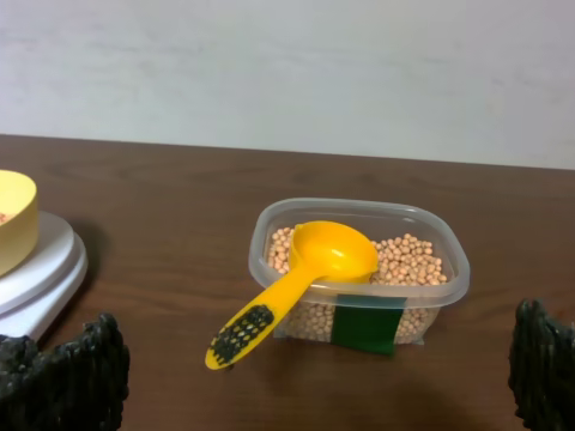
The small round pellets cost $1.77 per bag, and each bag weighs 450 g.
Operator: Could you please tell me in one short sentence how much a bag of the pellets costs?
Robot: A bag of the pellets costs $1.77.
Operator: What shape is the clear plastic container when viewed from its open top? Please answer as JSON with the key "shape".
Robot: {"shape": "rectangle with rounded corners"}
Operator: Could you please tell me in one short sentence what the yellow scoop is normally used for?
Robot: It is normally used for scooping up and transferring loose material.
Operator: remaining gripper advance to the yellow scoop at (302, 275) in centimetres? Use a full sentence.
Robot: For the fingertips to be even with the yellow scoop at (302, 275), the arm must advance 13.6cm.
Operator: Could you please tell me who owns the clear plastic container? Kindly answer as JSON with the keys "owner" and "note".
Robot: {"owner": null, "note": "I can't tell who owns it from the photo."}
